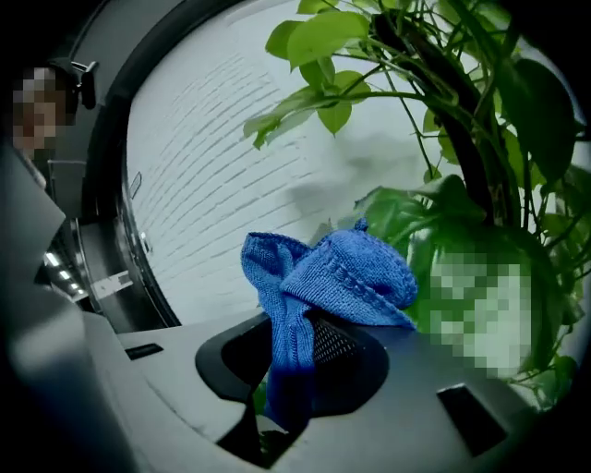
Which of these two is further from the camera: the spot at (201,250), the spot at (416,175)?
The spot at (201,250).

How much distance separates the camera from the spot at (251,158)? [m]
Approximately 0.518 metres.

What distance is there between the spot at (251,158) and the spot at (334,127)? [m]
Approximately 0.346 metres.

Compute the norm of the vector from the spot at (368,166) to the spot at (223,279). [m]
Approximately 0.829 metres.

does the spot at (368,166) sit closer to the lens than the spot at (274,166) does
Yes.

